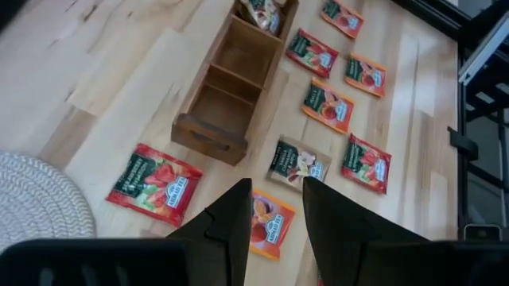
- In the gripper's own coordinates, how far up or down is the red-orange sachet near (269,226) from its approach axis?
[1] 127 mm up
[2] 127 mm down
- 2
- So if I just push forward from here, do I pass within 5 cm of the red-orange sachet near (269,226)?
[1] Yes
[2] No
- 2
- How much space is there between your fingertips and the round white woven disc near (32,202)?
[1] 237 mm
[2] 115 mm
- 1
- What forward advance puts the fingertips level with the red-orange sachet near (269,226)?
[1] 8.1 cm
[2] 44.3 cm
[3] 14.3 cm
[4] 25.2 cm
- 3
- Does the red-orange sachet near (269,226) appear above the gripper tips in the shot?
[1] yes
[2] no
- 2
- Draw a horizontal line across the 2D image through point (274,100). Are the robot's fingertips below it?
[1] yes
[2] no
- 1
